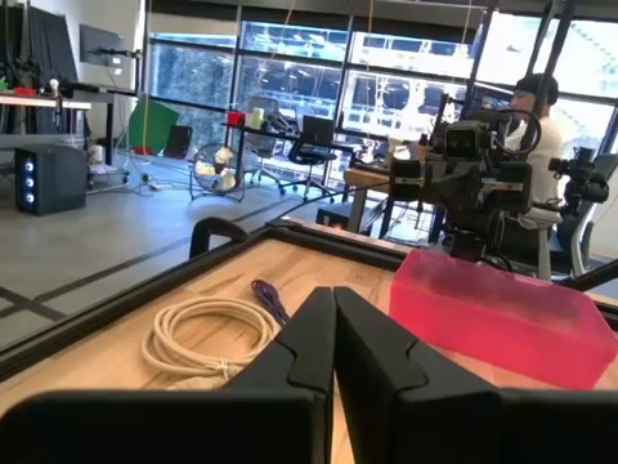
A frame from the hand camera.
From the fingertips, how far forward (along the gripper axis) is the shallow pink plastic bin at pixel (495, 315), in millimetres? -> 326mm
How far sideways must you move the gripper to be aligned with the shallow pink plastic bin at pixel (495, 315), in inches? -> right: 8.6in
